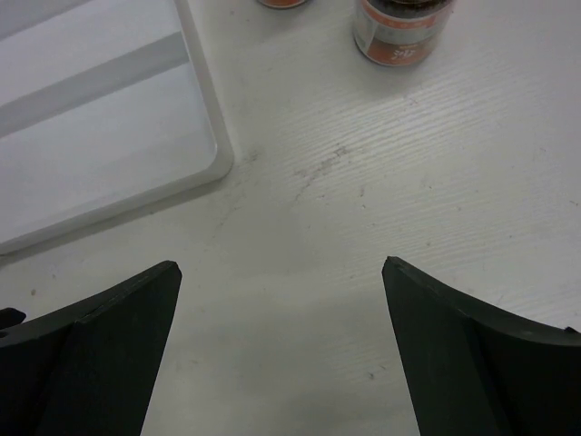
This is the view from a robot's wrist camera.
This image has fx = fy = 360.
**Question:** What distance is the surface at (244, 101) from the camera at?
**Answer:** 27.4 cm

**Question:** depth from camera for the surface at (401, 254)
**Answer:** 25.6 cm

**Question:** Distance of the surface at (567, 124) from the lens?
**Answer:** 24.0 cm

